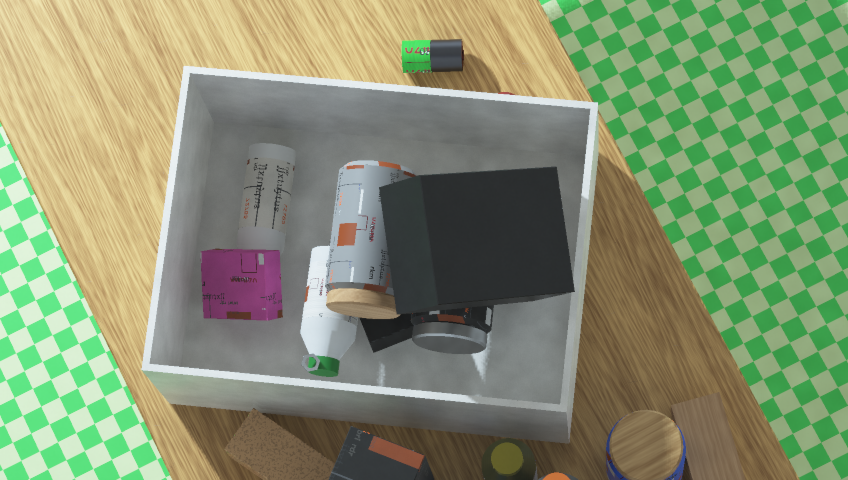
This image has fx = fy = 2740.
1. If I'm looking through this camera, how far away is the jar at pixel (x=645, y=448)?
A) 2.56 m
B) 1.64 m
A
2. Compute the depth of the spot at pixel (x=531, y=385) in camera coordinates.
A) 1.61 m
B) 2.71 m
B
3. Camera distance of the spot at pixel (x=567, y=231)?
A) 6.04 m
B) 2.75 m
B
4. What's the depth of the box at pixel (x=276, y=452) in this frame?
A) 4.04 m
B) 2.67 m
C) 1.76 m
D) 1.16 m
B
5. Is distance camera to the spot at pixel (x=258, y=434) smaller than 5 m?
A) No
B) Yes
B
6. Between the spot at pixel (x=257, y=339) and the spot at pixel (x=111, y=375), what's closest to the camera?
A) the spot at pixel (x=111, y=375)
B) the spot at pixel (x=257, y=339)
B
